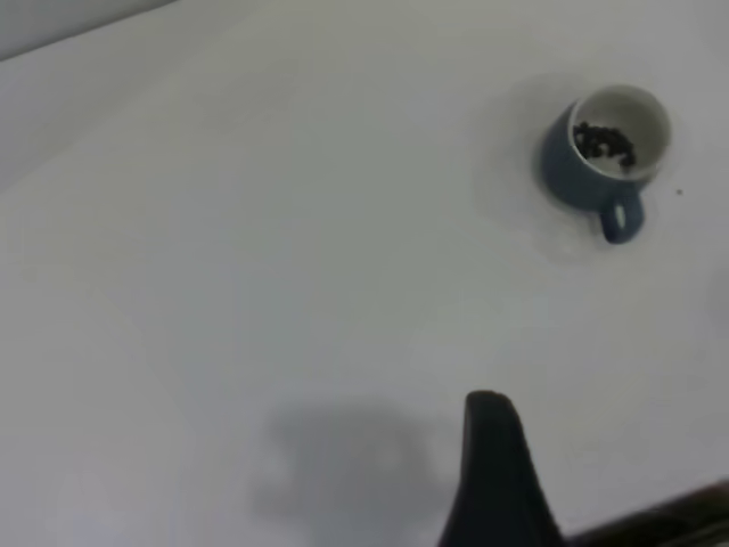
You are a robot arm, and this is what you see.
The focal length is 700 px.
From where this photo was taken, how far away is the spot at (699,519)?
Somewhere near 22.4 inches.
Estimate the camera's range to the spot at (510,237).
Depth: 24.1 inches.
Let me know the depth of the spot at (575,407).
Its depth is about 23.1 inches.
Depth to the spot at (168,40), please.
The depth is 25.5 inches.
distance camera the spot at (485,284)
Approximately 23.8 inches.
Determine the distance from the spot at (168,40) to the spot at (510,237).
That's roughly 14.2 inches.
